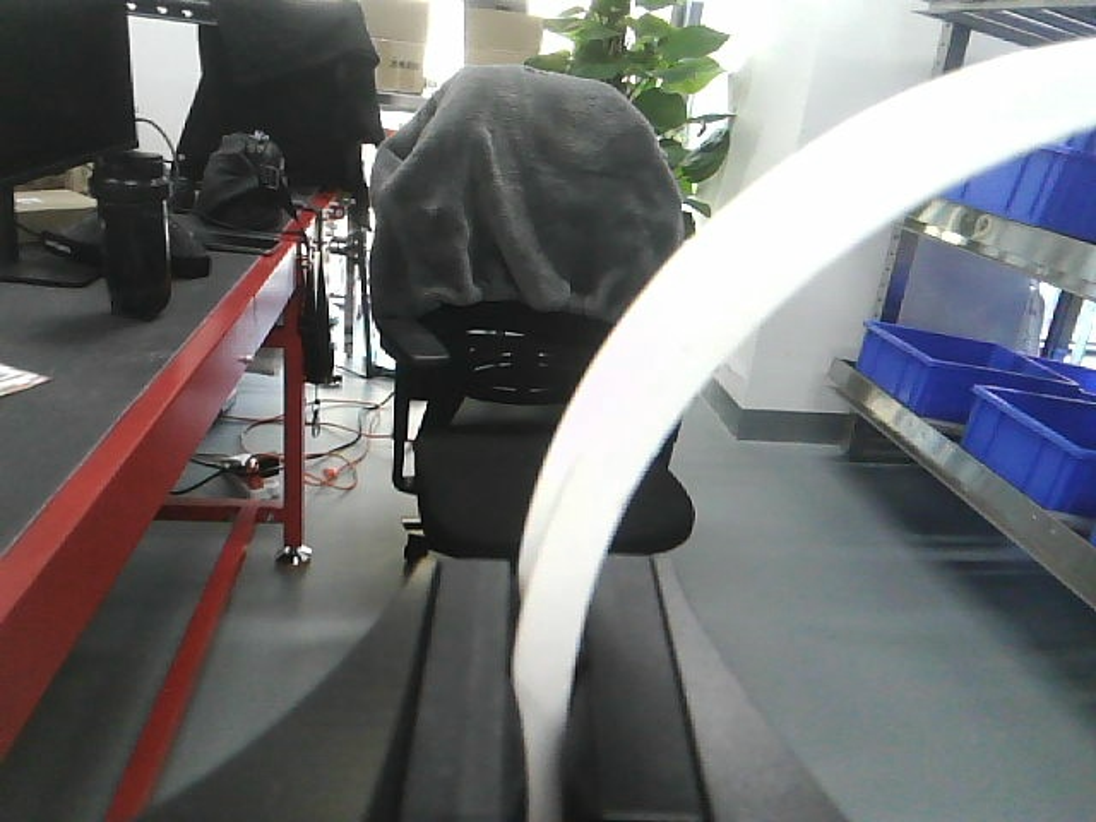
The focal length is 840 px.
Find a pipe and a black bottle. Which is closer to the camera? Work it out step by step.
Pipe: pixel (591, 464), depth ≈ 8.5 cm
Black bottle: pixel (136, 232), depth ≈ 106.2 cm
Comparison: 8.5 < 106.2
Closer to the camera: pipe
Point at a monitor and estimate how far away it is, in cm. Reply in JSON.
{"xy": [60, 88], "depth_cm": 120.6}
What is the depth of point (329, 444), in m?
2.436
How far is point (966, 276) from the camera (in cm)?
251.2
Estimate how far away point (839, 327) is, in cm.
255.0
